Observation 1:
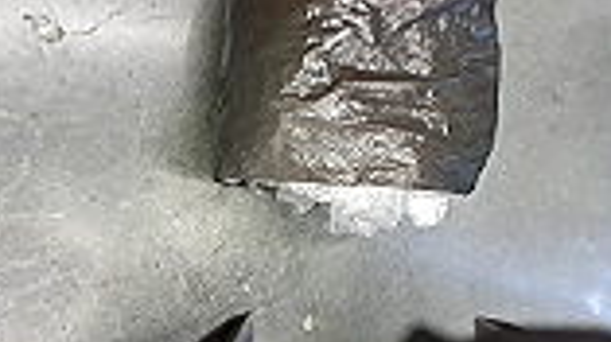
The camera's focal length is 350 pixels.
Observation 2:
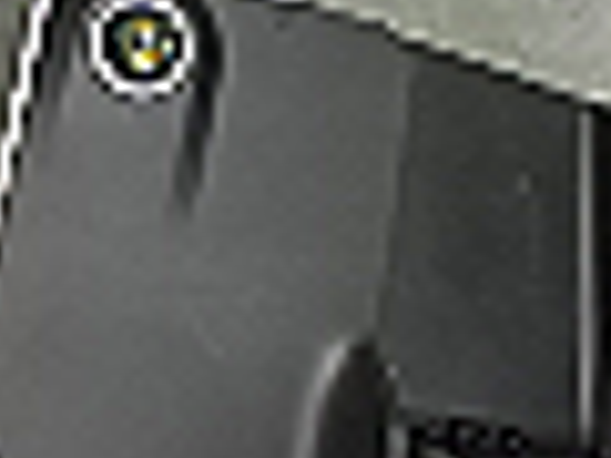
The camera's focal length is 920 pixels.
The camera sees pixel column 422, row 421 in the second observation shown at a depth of 58.4 cm.
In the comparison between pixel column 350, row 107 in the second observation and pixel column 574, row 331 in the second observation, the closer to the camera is pixel column 350, row 107 in the second observation.
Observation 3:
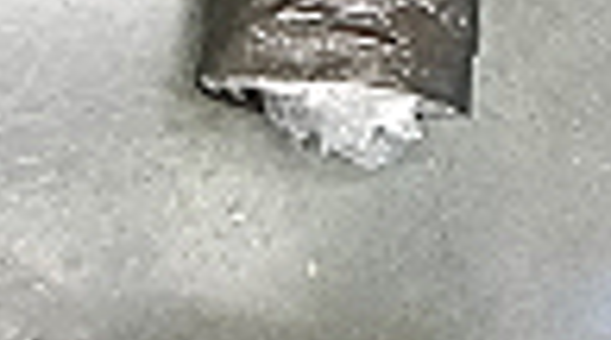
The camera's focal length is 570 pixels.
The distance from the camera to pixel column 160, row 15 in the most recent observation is 66.2 cm.
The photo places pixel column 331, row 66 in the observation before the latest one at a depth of 54.4 cm.
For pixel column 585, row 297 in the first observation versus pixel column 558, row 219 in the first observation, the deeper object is pixel column 585, row 297 in the first observation.
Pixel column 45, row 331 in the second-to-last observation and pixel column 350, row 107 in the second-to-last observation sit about 21.5 cm from each other.
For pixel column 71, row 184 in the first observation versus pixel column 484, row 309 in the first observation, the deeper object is pixel column 484, row 309 in the first observation.
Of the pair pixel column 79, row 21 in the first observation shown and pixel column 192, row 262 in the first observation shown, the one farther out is pixel column 192, row 262 in the first observation shown.
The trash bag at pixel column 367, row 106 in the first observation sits 29.2 cm from the camera.
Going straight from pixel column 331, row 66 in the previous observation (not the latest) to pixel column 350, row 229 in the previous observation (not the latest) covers 9.8 cm.
